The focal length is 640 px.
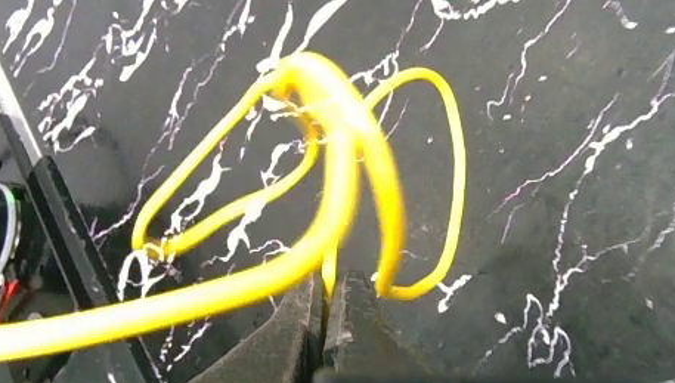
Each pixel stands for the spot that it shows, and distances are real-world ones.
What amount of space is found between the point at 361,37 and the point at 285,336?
18.3 cm

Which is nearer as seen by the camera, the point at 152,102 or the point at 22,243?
the point at 152,102

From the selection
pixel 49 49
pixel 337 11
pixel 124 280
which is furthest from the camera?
pixel 49 49

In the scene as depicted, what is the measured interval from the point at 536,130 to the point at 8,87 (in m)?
0.388

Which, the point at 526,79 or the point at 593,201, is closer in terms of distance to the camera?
the point at 593,201

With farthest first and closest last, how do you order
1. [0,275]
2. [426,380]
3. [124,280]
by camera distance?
1. [0,275]
2. [124,280]
3. [426,380]

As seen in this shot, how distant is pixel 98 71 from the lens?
38.2cm

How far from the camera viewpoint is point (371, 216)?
0.238m

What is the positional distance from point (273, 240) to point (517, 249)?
106mm

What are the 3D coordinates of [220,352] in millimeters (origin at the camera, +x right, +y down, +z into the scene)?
(-49, 68, 272)

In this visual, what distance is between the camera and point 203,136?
30.9 centimetres

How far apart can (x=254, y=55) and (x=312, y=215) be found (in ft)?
0.288

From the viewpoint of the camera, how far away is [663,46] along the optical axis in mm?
185

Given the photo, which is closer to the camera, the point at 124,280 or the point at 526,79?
the point at 526,79

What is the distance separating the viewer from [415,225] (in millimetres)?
225

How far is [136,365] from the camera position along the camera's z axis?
12.06 inches

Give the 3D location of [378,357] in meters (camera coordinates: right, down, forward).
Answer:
(0.006, 0.023, 0.088)

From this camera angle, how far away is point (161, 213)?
0.316 metres

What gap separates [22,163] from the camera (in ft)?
1.356

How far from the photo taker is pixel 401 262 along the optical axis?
0.225 metres

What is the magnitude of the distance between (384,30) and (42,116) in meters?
0.261

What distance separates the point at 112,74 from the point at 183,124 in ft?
0.263

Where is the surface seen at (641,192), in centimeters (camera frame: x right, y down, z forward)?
(8.8, 0.0, 18.1)
